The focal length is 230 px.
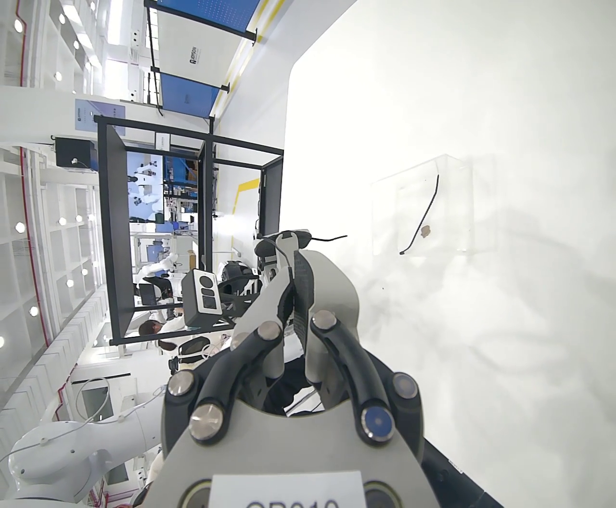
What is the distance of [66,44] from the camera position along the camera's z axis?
9.425 feet

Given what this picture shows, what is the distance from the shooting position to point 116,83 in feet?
11.445

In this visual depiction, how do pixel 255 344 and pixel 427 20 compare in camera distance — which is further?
pixel 427 20

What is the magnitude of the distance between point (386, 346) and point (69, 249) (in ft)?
16.174

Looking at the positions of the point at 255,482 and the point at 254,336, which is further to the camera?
the point at 254,336

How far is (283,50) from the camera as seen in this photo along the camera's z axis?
1.726 meters

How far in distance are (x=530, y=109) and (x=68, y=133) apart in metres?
4.076

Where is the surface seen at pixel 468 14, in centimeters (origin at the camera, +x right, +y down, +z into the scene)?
(18.2, -25.1, 21.9)

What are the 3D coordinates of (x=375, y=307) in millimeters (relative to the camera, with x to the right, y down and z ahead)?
(110, 91, 337)

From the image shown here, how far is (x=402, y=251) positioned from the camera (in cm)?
29.8

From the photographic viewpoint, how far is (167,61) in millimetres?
2309

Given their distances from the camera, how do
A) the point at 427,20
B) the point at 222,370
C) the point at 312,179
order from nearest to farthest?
the point at 222,370 → the point at 427,20 → the point at 312,179

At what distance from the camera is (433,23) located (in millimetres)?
256

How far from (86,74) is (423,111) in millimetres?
5220

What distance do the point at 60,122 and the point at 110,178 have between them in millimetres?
3167

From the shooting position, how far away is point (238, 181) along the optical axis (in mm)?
2899

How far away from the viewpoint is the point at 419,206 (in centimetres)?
27.8
